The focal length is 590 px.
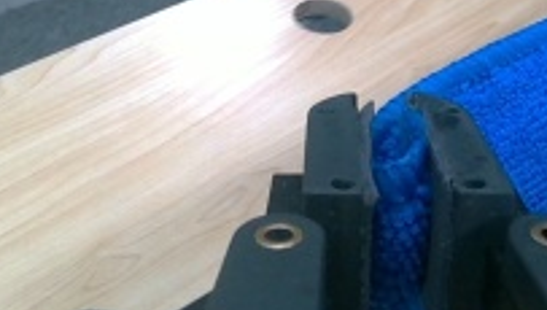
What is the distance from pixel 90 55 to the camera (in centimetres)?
44.0

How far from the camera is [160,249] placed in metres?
0.334

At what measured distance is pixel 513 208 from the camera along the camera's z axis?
74 millimetres

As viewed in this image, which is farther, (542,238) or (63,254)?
(63,254)

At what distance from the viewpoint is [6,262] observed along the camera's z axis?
0.328 metres

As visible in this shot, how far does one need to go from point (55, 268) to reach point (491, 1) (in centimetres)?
41.2

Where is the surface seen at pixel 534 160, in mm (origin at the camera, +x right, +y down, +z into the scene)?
(46, 1, 100)

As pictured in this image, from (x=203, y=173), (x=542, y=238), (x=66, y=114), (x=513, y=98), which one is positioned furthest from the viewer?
(x=66, y=114)

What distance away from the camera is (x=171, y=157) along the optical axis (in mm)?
378

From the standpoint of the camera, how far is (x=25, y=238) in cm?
33.8

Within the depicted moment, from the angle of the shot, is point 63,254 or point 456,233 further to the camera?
point 63,254

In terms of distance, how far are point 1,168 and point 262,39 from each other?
205 mm

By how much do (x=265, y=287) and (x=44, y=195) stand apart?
322 millimetres

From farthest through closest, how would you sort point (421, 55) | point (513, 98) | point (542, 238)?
point (421, 55) > point (513, 98) > point (542, 238)

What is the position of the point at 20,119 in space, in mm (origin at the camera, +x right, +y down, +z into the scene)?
(-165, -24, 396)

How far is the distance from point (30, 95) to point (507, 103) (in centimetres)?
37.2

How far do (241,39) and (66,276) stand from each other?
221mm

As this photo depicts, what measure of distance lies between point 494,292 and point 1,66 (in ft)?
4.485

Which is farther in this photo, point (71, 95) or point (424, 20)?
point (424, 20)

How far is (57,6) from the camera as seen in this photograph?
55.82 inches

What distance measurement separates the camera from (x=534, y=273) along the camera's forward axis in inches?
2.43

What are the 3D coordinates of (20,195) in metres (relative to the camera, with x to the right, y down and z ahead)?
(-0.147, 0.023, 0.356)

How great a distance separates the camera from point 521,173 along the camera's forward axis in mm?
100
